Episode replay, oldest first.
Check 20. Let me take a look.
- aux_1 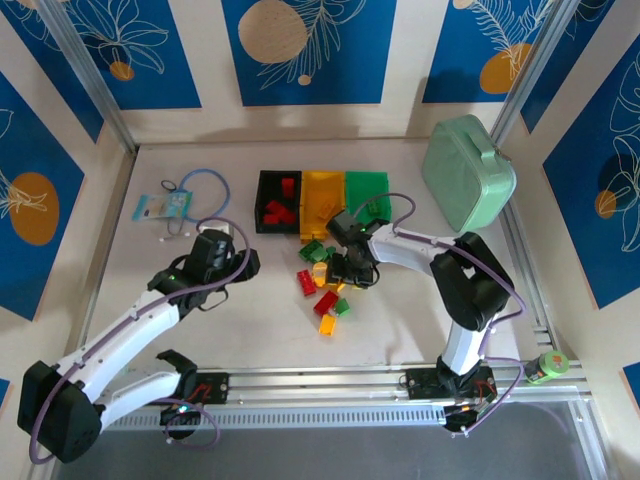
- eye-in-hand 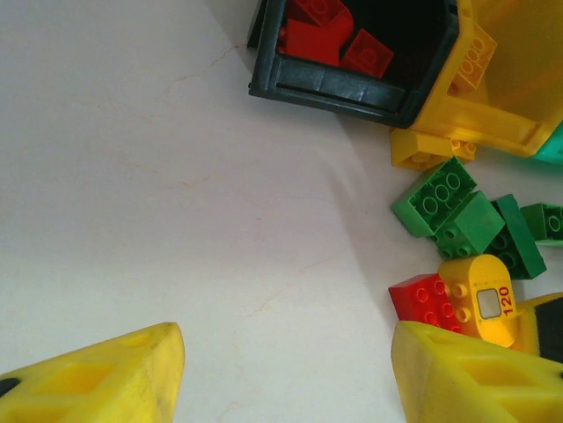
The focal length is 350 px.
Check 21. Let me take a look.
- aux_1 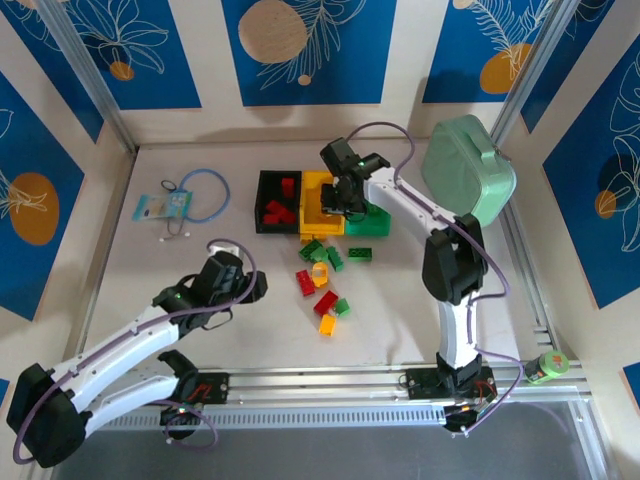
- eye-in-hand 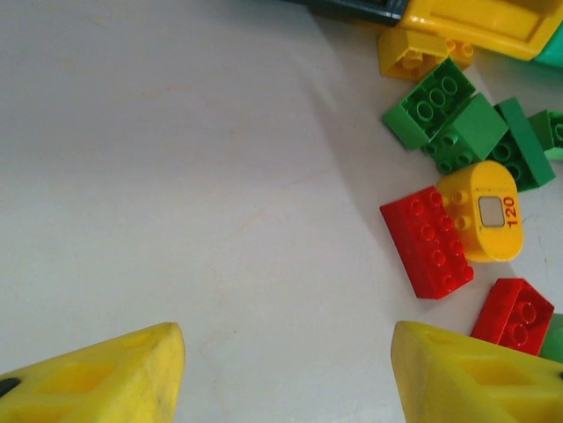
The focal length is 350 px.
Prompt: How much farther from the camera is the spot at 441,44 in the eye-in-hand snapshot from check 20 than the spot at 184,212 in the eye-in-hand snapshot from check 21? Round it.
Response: 3 cm

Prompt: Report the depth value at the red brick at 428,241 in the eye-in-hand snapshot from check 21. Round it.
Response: 20 cm

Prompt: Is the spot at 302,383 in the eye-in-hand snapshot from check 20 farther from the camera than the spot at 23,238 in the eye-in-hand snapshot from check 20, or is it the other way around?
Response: the spot at 302,383 in the eye-in-hand snapshot from check 20

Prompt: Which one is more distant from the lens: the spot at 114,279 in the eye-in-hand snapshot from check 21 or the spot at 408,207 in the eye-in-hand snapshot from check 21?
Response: the spot at 408,207 in the eye-in-hand snapshot from check 21

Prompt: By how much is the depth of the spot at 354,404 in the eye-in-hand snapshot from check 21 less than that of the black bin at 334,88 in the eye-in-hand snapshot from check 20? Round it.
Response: 3 cm

